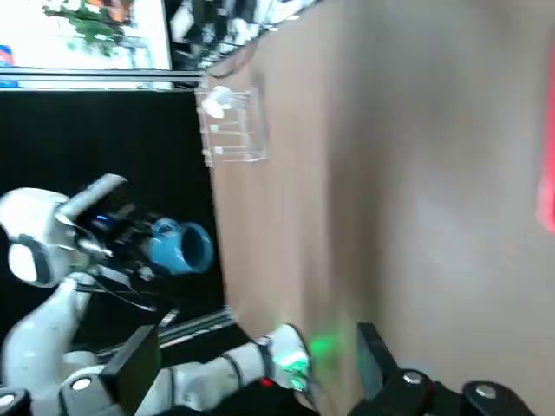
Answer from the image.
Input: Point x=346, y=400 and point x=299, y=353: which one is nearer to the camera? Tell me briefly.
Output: Should be point x=346, y=400.
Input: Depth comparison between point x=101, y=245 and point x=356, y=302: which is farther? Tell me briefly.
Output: It's point x=356, y=302.
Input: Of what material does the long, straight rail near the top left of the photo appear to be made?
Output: The rail appears to be made of metal.
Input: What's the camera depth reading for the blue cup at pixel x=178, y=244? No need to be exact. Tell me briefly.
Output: The depth is 46 cm.
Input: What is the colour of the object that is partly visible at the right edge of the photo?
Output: The object at the right edge is pinkish red.
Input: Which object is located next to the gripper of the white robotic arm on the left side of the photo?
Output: A blue cup is located at the end of the robotic arm, next to its gripper.
